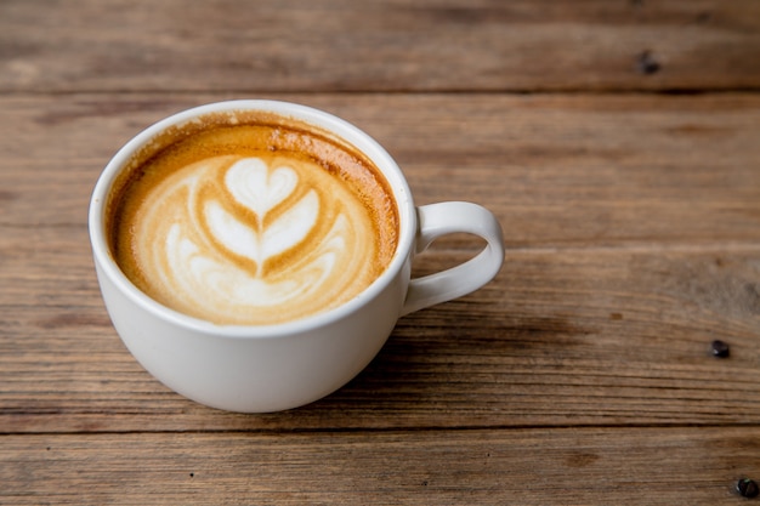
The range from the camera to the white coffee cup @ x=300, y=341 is 364mm.
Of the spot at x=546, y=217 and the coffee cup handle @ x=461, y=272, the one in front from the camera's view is the coffee cup handle @ x=461, y=272.
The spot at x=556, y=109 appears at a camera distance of 532mm.
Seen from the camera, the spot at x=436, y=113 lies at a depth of 524mm.
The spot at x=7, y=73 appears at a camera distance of 525mm.
